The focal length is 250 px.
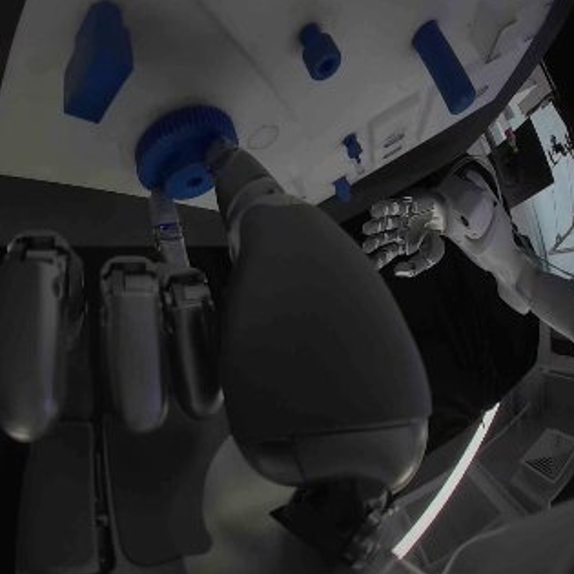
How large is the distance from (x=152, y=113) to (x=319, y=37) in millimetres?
79

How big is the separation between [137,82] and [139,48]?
1.5 centimetres

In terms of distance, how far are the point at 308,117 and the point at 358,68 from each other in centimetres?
3.8

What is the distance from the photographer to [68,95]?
1.62 inches

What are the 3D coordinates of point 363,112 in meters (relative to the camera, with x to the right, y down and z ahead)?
(0.068, -0.110, 0.179)

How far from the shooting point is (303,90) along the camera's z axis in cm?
10.6

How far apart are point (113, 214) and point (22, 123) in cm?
11.5

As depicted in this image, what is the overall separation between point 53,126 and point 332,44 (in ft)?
0.39

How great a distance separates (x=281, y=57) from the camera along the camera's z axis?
8.1cm

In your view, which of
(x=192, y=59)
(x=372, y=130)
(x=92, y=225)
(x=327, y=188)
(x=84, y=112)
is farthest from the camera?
(x=327, y=188)

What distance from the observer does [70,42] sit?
4.0cm

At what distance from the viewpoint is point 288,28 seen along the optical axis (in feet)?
0.23

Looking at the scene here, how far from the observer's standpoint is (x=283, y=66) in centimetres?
8.6

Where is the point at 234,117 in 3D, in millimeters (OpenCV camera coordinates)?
(-27, -75, 120)

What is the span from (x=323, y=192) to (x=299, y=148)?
0.15m

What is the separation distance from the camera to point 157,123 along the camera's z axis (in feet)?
0.31

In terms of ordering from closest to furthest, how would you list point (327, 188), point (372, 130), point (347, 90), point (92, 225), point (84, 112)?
point (84, 112) < point (347, 90) < point (92, 225) < point (372, 130) < point (327, 188)

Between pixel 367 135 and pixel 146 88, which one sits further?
pixel 367 135

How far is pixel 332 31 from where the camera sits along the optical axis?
7.8cm

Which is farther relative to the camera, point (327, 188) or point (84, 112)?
point (327, 188)

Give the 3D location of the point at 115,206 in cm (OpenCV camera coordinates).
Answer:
(-13.0, -4.7, 15.2)

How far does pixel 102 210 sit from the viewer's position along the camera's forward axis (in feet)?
0.48
